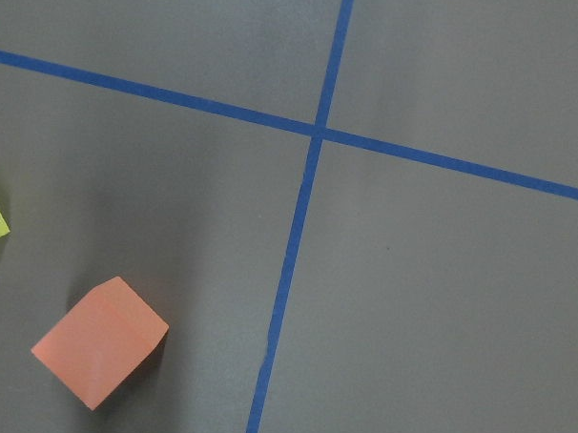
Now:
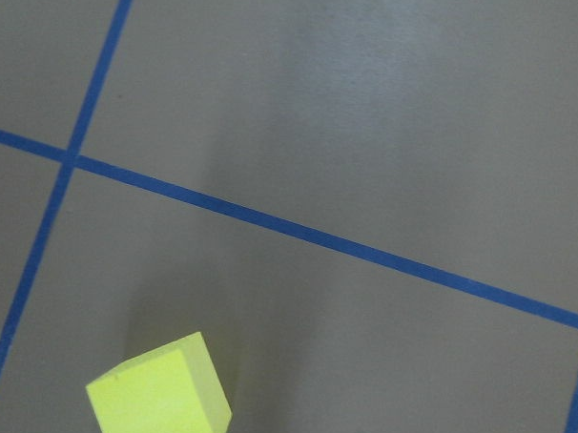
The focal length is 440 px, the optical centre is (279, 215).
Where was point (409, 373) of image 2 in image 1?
[82, 161]
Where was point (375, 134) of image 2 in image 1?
out of view
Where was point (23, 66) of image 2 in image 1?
out of view
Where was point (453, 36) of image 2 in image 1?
out of view
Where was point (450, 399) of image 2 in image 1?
[117, 173]
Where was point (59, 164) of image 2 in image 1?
out of view
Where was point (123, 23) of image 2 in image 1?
out of view
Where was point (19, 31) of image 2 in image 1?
out of view
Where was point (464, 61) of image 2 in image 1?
out of view
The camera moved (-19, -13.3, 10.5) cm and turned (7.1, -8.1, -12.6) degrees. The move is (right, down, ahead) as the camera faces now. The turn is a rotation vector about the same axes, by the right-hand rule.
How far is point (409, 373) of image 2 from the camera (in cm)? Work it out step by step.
In image 1: (82, 161)
Lens distortion: small
With the camera's turn undone = (82, 161) rotated by (-7.1, 8.1, 12.6) degrees = (164, 184)
Shift in x = 164 − 409 = -245 px
Pixels from centre = 164 − 279 = -115 px
Depth = (focal length × move right − pixels from centre × move ahead) ÷ shift = (440 × (-19) − (-115) × 10.5) ÷ (-245) = (-8360 − (-1207.5)) ÷ (-245) = -7152.5 ÷ (-245) = 29.2 cm
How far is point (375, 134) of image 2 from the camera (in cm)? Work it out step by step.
In image 1: out of view, so can't triangulate
Estimated depth ≈ 31.5 cm
